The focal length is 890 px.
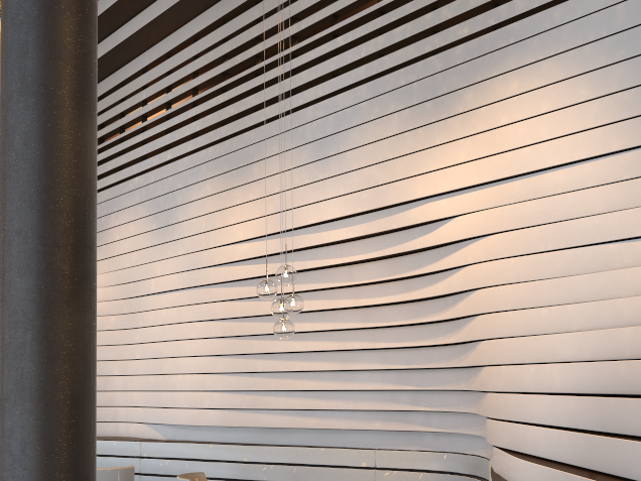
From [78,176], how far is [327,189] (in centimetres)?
427

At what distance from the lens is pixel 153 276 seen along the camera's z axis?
987 cm

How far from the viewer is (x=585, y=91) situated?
5665 mm

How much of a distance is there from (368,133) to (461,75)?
1014 mm

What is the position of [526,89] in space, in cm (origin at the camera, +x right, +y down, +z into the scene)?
(136, -99, 603)

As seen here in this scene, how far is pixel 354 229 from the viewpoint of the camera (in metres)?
7.36

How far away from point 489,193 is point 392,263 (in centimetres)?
125

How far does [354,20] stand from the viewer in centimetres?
757

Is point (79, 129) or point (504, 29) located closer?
point (79, 129)

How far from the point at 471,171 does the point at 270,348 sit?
2.99 metres

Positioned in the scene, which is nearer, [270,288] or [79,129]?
[79,129]

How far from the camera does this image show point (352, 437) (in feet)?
26.6

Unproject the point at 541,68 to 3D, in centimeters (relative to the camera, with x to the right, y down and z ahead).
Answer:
(144, -111, 595)

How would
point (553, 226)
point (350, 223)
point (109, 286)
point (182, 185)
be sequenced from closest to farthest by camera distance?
point (553, 226) < point (350, 223) < point (182, 185) < point (109, 286)

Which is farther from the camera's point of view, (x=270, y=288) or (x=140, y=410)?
(x=140, y=410)

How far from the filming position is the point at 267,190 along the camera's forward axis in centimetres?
828

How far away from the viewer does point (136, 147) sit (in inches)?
421

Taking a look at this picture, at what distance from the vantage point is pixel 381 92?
716 cm

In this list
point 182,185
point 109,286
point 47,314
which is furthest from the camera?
point 109,286

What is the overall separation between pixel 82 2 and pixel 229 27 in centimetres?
578

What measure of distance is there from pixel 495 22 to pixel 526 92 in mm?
588

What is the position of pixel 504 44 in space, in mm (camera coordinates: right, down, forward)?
(1249, -1321, 6217)

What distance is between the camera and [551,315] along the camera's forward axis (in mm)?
5528
